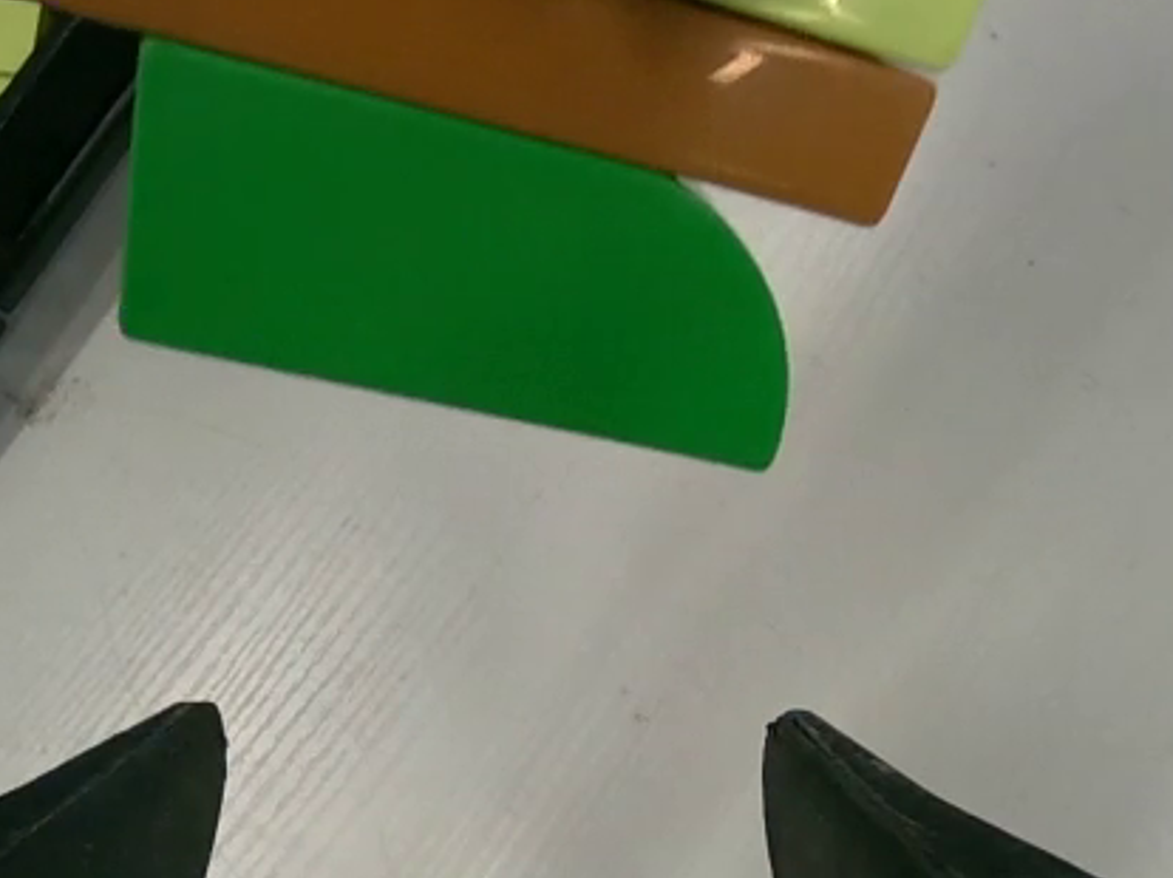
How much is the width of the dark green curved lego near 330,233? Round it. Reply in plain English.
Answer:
2cm, roughly.
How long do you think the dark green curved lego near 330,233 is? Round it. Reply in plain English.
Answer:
4cm, roughly.
